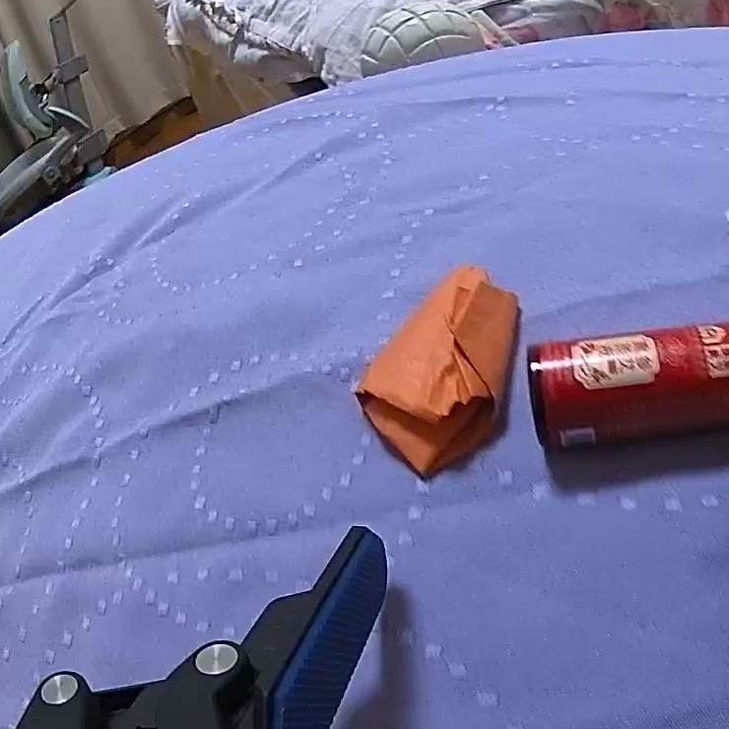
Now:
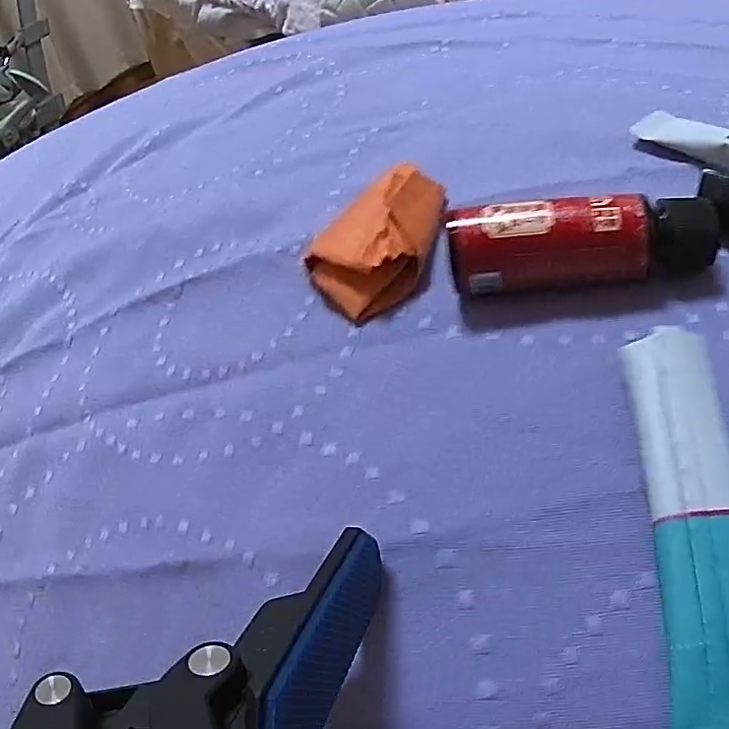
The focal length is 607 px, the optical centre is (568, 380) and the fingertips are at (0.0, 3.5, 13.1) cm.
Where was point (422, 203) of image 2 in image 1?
[493, 324]
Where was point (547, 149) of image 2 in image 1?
[633, 237]
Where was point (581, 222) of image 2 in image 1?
[693, 365]
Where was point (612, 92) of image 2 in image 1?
[698, 161]
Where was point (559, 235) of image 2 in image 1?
[666, 383]
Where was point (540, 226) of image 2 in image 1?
[643, 371]
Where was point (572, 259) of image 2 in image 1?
[680, 408]
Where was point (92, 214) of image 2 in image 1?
[118, 299]
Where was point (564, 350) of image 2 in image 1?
[672, 519]
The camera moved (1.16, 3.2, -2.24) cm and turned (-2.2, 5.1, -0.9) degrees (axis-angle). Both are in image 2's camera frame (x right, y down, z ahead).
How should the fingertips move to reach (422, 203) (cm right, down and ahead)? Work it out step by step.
Match in image 1: (493, 324)
Lens distortion: too large to triangulate
Depth: about 17.4 cm
Right of the camera: about -4.4 cm
Down from the camera: about -5.3 cm
Offset = (right, down, depth) - fingertips = (-4.4, -5.3, 17.4) - (0.0, 3.5, 13.1) = (-4.4, -8.8, 4.3) cm
Between the fingers? no
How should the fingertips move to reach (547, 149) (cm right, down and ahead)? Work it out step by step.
Match in image 1: (633, 237)
Lens distortion: too large to triangulate
Depth: about 20.3 cm
Right of the camera: about -0.7 cm
Down from the camera: about -8.2 cm
Offset = (right, down, depth) - fingertips = (-0.7, -8.2, 20.3) - (0.0, 3.5, 13.1) = (-0.7, -11.7, 7.2) cm
Between the fingers? no
